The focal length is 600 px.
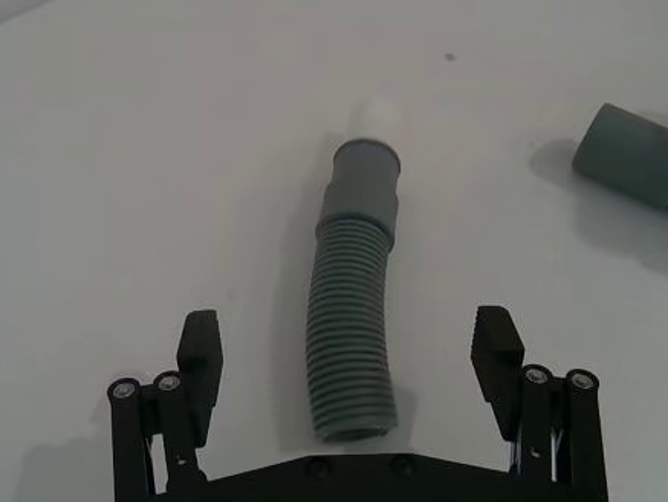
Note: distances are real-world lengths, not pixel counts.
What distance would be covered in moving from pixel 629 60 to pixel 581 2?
2.00 inches

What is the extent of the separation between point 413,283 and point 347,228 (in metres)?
0.030

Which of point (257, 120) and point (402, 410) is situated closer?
point (402, 410)

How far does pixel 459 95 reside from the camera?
0.270 meters

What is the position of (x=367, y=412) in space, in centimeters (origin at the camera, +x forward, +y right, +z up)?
(16.6, 0.9, -4.4)

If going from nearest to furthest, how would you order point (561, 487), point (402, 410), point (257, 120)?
point (561, 487)
point (402, 410)
point (257, 120)

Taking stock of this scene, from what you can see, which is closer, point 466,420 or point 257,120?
point 466,420

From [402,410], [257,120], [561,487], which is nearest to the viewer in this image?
[561,487]

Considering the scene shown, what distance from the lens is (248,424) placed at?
18.3 centimetres

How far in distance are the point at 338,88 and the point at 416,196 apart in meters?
0.076

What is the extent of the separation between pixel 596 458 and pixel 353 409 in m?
0.066

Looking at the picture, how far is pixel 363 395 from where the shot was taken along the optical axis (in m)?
0.168

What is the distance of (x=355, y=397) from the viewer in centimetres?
16.7

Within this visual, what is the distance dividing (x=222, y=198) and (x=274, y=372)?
2.97 inches

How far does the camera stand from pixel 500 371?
0.147 m

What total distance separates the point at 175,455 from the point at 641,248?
185mm

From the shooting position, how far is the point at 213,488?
0.103m

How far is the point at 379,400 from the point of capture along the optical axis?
16.9 cm

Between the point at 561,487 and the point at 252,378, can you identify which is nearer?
the point at 561,487

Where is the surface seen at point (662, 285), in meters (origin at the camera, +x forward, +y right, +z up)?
(0.215, 0.117, -0.012)

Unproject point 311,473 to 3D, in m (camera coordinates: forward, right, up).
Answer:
(0.105, -0.004, -0.039)

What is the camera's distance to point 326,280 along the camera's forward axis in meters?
0.190

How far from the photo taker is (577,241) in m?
0.222
